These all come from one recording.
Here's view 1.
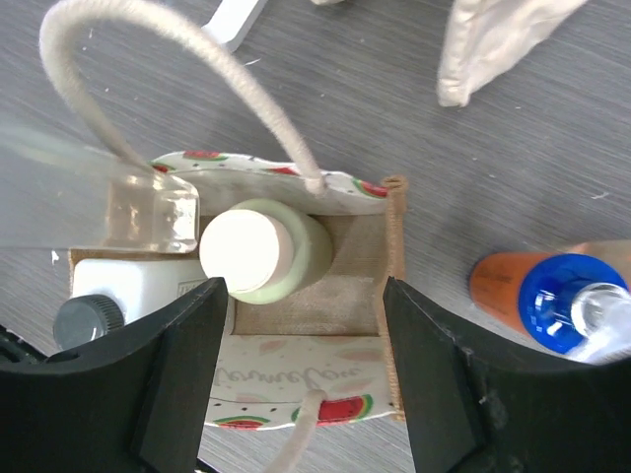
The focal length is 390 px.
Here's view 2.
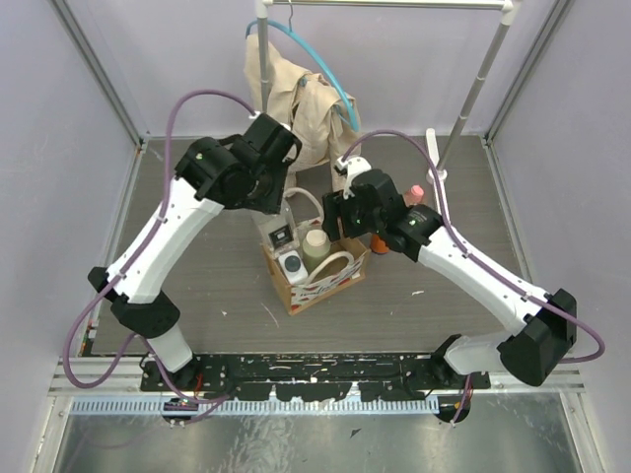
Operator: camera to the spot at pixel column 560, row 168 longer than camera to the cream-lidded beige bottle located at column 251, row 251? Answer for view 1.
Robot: yes
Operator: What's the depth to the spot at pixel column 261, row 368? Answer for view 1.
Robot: The spot at pixel column 261, row 368 sits about 30.5 centimetres away.
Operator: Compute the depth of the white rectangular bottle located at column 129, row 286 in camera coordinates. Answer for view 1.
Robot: The white rectangular bottle located at column 129, row 286 sits about 22.3 centimetres away.
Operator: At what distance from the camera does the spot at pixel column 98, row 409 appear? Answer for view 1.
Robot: I'd say 6.2 centimetres.
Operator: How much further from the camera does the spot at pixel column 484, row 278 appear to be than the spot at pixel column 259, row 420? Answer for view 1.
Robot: Around 6.3 centimetres, I think.
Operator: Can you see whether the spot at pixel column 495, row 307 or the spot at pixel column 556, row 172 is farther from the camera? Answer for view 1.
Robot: The spot at pixel column 556, row 172 is more distant.
